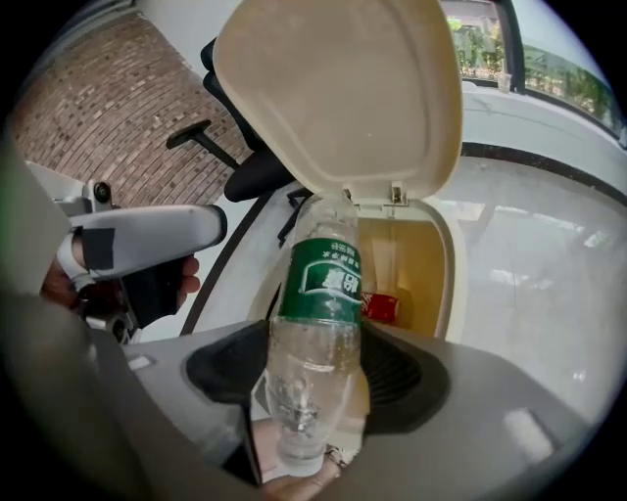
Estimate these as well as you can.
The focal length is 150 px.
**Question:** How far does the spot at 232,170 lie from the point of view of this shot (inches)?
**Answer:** 41.0

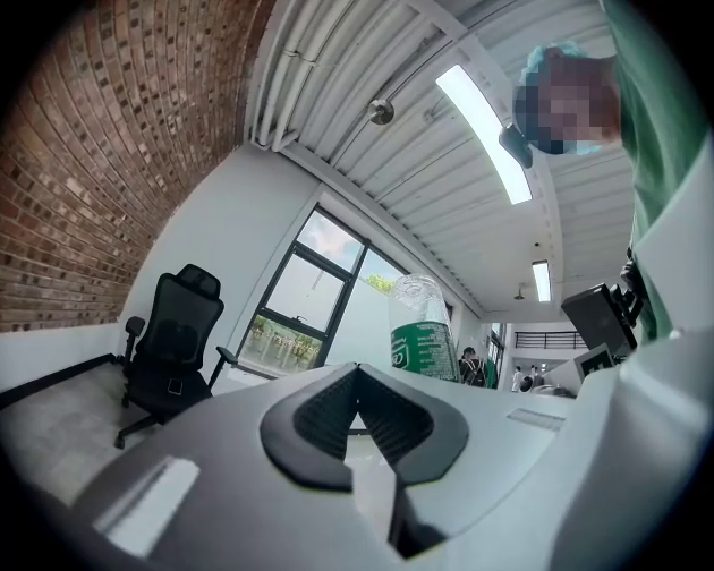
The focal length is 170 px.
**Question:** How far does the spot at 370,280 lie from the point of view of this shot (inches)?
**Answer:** 98.0

